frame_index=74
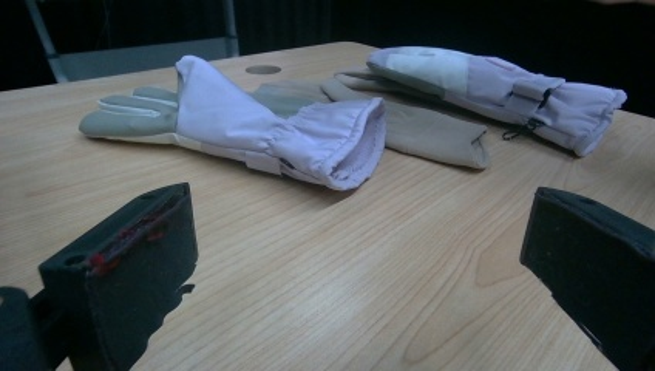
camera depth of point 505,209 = 22.0 centimetres
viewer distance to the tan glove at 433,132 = 29.0 centimetres
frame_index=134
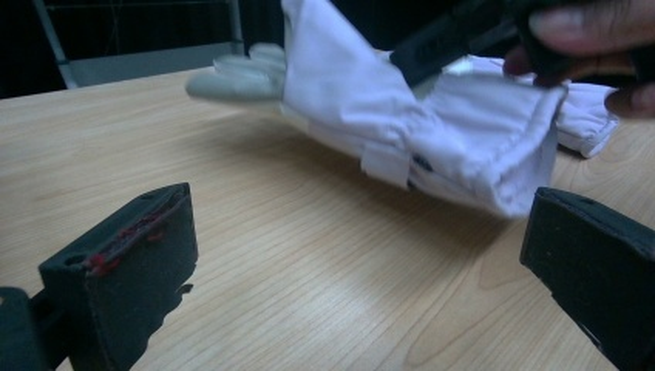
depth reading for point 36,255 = 17.7 centimetres
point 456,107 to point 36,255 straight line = 23.4 centimetres
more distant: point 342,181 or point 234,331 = point 342,181
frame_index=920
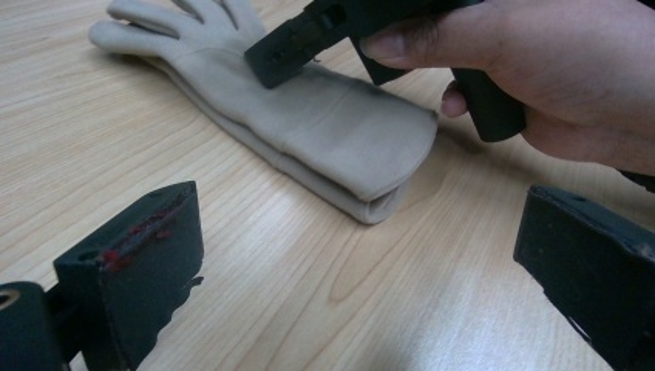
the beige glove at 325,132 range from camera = 17.1 centimetres
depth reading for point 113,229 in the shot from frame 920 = 6.2 centimetres
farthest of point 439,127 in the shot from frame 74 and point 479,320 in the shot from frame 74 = point 439,127 in the shot from frame 74
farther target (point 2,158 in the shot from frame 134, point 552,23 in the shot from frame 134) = point 2,158 in the shot from frame 134
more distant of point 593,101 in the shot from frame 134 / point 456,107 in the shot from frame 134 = point 593,101 in the shot from frame 134
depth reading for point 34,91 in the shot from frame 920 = 20.3 centimetres
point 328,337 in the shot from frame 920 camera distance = 12.4 centimetres
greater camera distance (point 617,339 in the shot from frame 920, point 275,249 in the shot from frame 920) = point 275,249 in the shot from frame 920
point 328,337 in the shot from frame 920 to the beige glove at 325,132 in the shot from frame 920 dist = 9.6 centimetres
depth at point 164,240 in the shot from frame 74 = 7.3 centimetres
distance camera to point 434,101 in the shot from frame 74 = 37.8 centimetres
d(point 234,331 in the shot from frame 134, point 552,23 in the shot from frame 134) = 19.2 centimetres
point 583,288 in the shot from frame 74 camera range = 7.2 centimetres
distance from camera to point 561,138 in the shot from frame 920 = 16.1 centimetres
